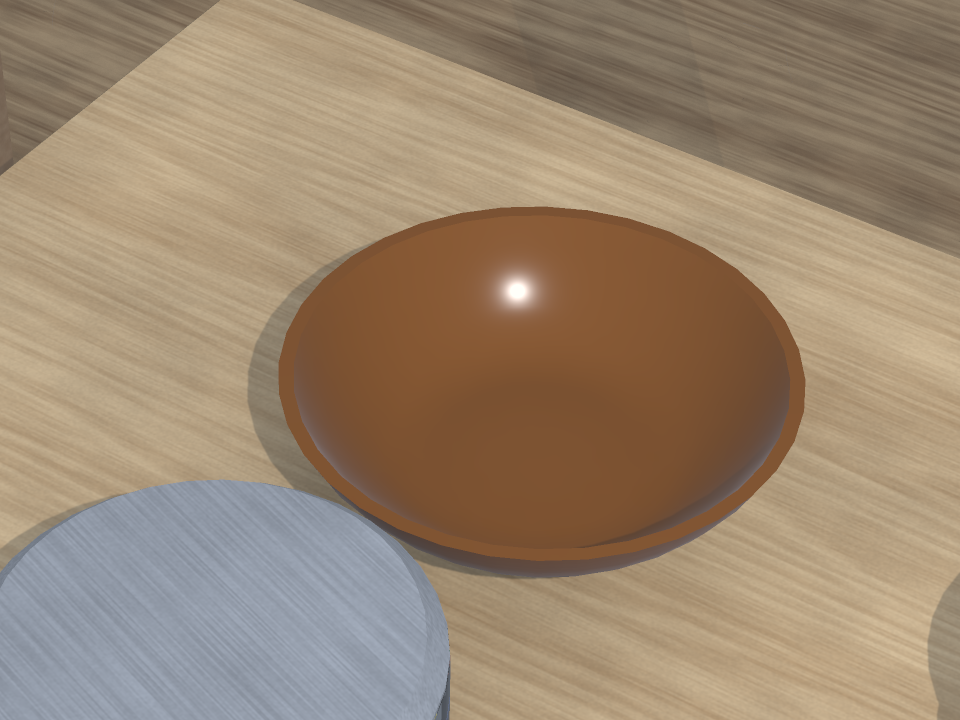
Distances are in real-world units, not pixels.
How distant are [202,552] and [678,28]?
4.477 feet

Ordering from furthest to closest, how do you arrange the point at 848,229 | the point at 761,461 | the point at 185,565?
the point at 848,229, the point at 761,461, the point at 185,565

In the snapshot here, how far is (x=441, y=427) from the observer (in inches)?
22.41

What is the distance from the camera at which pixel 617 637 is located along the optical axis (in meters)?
0.53

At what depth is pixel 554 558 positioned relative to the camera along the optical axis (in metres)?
0.51

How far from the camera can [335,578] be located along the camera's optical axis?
1.622 ft

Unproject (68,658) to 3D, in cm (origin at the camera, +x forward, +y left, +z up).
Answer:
(47.9, 7.1, -5.1)

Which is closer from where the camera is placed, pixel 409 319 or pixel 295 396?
pixel 295 396

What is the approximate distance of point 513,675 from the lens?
0.53m

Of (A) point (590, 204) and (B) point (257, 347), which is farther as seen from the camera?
(A) point (590, 204)

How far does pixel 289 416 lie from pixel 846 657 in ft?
0.38

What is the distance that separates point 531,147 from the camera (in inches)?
25.45

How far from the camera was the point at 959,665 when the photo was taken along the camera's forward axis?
52.9cm

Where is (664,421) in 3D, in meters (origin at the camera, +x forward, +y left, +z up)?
(0.571, -0.038, -0.013)

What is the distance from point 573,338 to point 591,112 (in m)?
1.18

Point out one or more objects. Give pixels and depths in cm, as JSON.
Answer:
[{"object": "bowl", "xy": [541, 389], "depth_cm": 57.8}]

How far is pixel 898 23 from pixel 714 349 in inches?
51.32

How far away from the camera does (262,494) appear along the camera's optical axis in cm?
51.0
